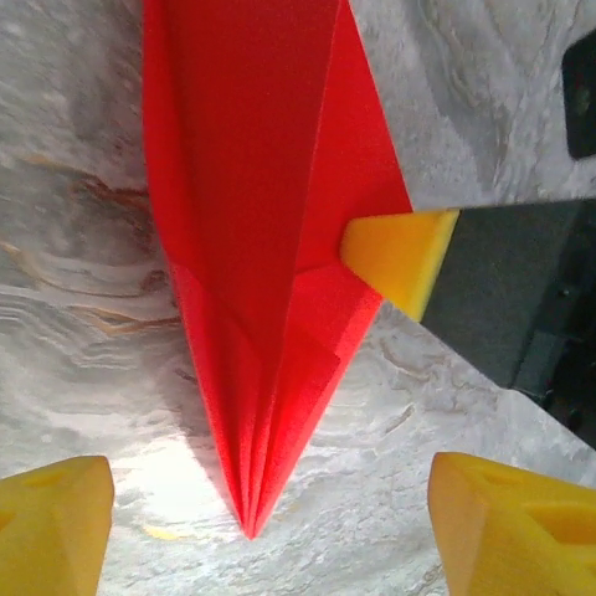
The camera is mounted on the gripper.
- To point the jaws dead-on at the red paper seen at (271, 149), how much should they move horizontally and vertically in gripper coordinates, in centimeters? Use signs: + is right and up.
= (0.1, 4.9)
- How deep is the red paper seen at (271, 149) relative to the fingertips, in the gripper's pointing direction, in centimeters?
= 8.1
